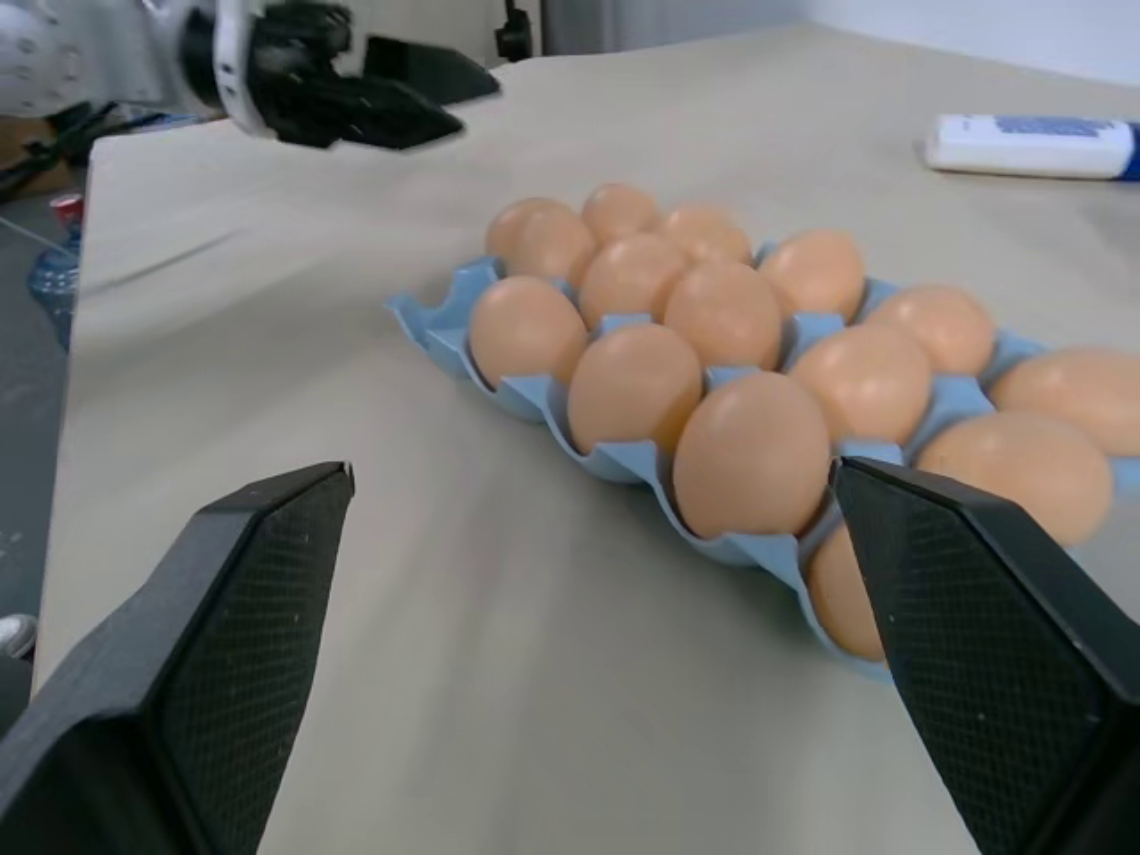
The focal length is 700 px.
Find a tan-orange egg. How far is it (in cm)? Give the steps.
Location: (528, 330)
Edges: (468, 334), (585, 326)
Apparent size = √((585 - 468)² + (334 - 326)²) = 117 px
Actual size ≈ 4.1 cm
Depth = focal length × actual size / apparent size = 700 × 4.1 / 117 = 24.5 cm
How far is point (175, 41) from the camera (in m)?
0.297
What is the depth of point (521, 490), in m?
0.240
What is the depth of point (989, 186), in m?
0.430
